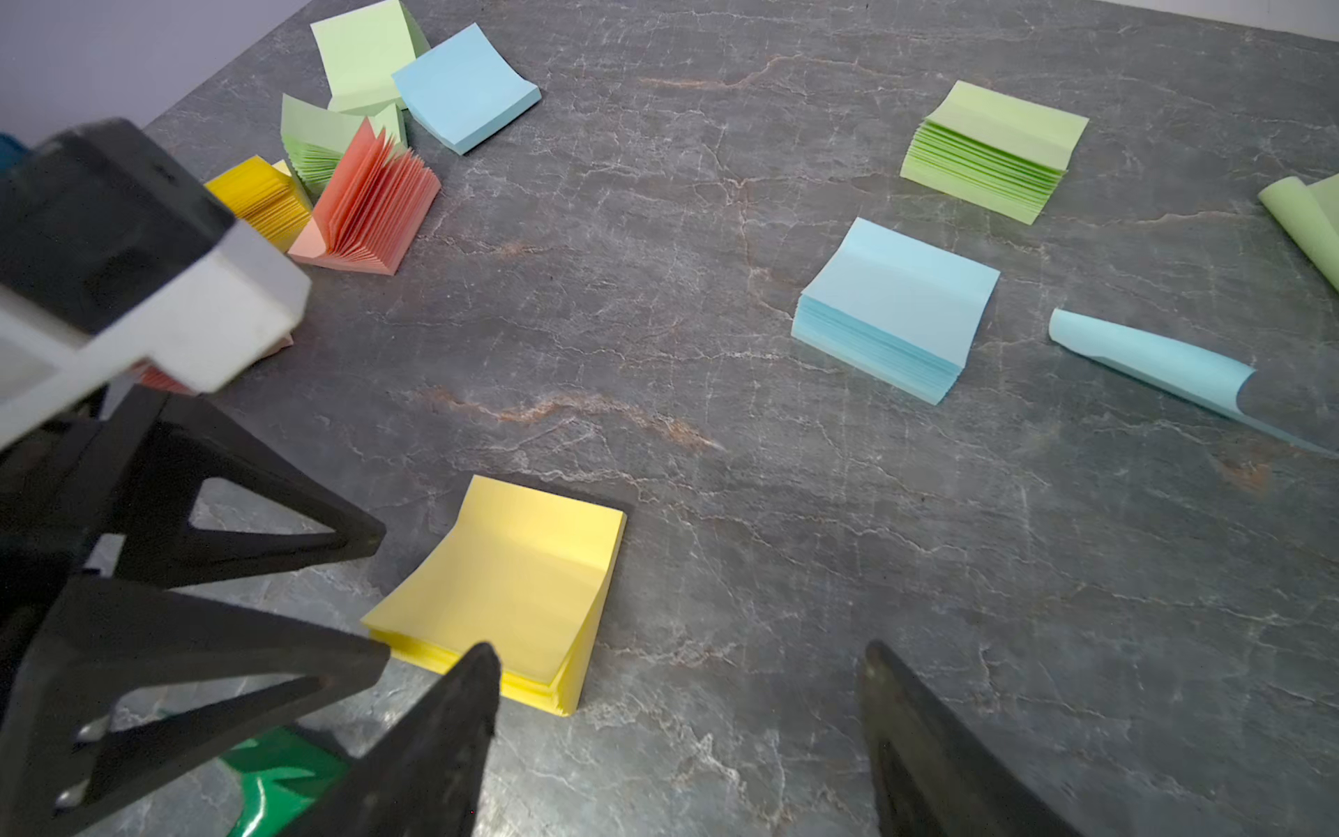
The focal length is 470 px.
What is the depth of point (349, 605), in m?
0.219
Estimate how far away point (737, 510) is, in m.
0.215
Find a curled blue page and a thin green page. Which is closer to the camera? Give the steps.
Curled blue page: at (1188, 370), depth ≈ 20.9 cm
Thin green page: at (369, 42), depth ≈ 37.5 cm
Depths: 20.9 < 37.5
Answer: curled blue page
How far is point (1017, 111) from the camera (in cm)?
28.3
